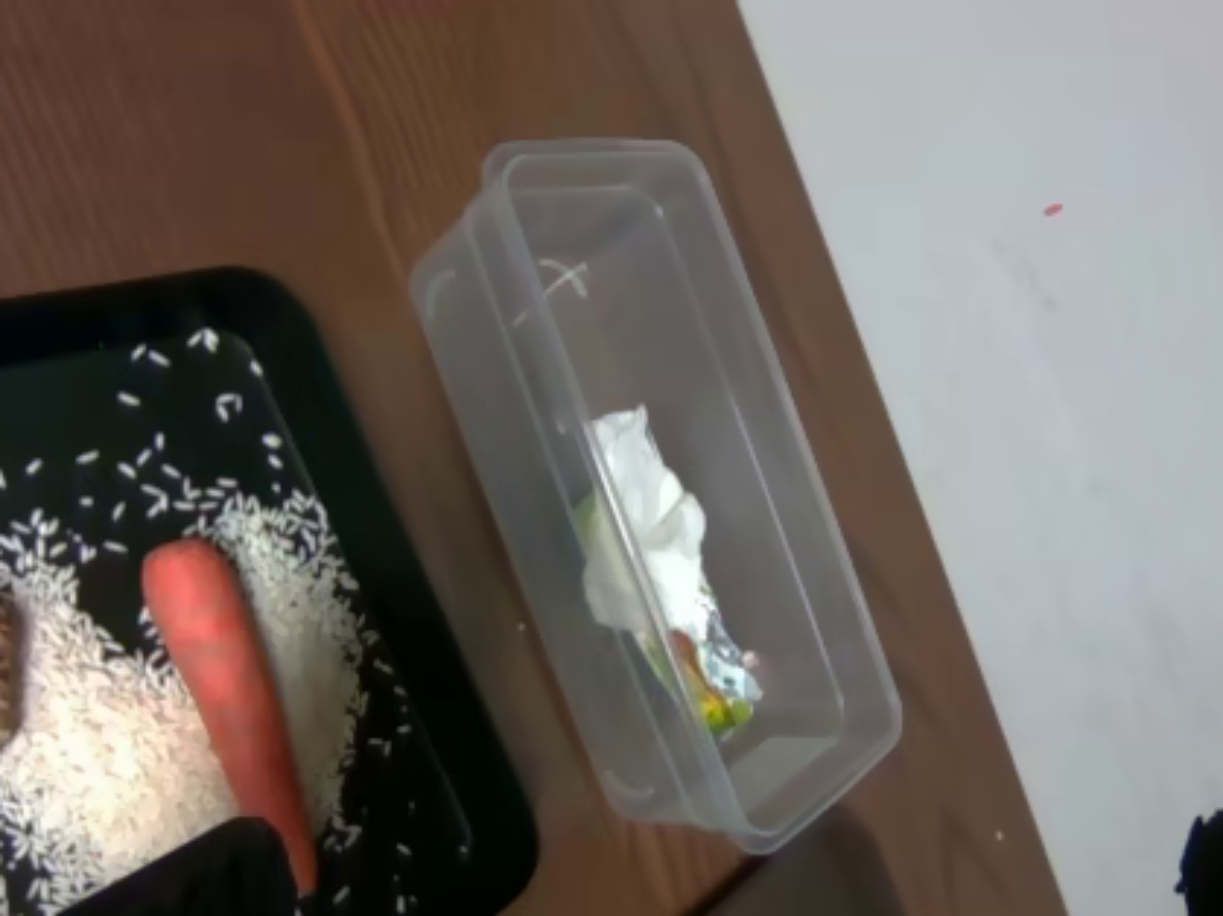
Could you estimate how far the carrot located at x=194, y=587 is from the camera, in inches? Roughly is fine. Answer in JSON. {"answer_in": 13}
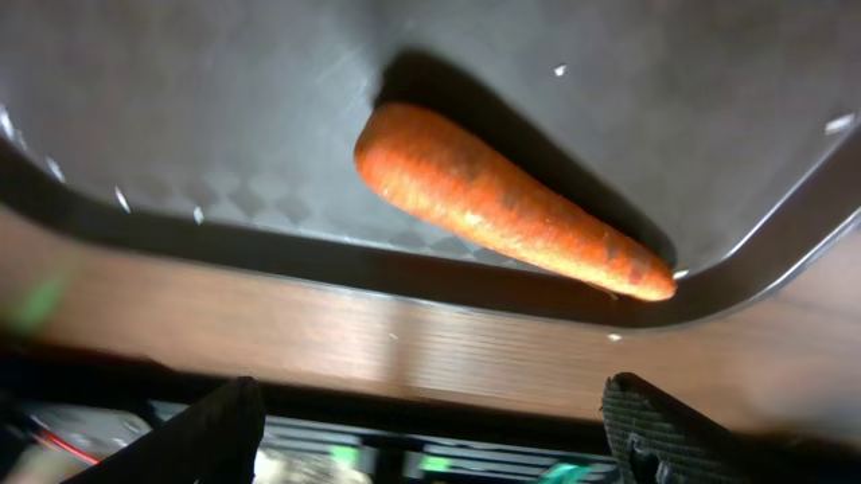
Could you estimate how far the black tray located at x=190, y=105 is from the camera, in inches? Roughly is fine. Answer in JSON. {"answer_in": 5}
